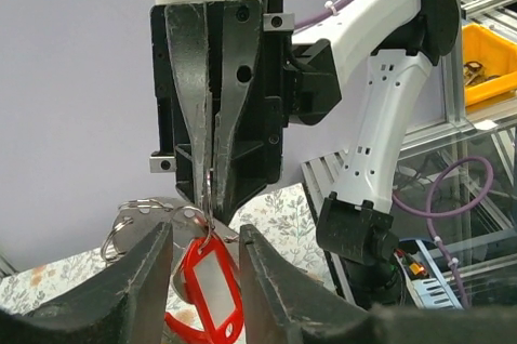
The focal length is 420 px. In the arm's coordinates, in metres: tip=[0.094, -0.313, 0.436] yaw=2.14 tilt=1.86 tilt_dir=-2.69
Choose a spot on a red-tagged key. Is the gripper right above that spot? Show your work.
Red-tagged key: at (209, 266)
Where the gripper would land: (224, 280)
Offset right in the picture ≈ -0.004 m
Offset up in the picture ≈ 0.004 m
Picture right, in the arm's axes = (cos(yaw), sin(yaw)) = (cos(2.14), sin(2.14)) = (-0.539, 0.842)
Picture up, in the arm's axes = (-sin(yaw), cos(yaw)) = (-0.842, -0.539)
Move = offset right × picture right + offset up × picture up = -0.004 × (-0.539, 0.842) + 0.004 × (-0.842, -0.539) = (-0.001, -0.006) m
New position = tip + move = (0.094, -0.313) + (-0.001, -0.006) = (0.093, -0.319) m
Length of the move = √((-0.001)² + (-0.006)²) = 0.006 m
Lined up (within 0.02 m)? 0.006 < 0.02, so yes
